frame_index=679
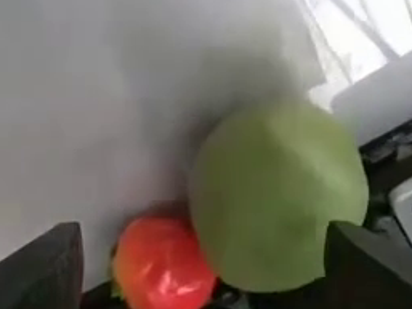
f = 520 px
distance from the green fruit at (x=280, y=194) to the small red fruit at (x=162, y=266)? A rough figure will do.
0.05 metres
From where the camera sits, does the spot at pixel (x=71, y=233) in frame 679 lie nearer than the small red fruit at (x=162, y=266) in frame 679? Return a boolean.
true
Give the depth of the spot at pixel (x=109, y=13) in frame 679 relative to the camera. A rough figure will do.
0.11 metres
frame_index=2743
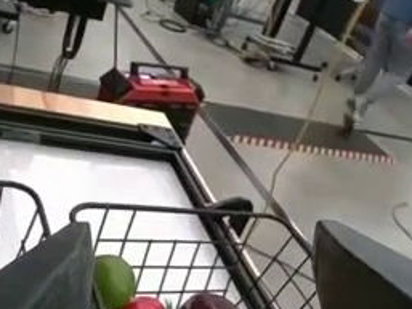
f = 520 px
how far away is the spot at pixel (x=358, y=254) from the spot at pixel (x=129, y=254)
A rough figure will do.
0.53 metres
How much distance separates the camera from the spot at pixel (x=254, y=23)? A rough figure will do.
6.01 metres
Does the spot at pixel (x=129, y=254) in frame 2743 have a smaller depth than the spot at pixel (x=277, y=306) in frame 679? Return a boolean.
false
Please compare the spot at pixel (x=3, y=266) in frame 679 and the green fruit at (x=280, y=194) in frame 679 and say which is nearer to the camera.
the spot at pixel (x=3, y=266) in frame 679
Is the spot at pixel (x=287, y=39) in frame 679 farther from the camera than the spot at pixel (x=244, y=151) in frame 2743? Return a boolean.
false
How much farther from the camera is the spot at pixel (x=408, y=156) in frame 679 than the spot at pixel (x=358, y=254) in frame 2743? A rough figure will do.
0.07 metres
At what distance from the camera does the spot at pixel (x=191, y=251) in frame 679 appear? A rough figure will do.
0.15 metres
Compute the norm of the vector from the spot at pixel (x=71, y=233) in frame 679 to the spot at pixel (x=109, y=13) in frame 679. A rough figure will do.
0.05 metres
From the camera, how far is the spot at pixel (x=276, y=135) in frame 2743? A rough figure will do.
3.84 metres
